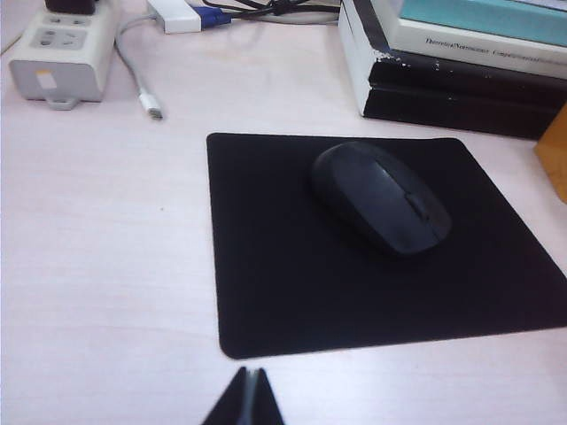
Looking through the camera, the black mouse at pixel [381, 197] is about 0.238 meters away.
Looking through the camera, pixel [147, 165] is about 0.272 meters away.
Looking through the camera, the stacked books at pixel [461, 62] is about 0.359 meters away.
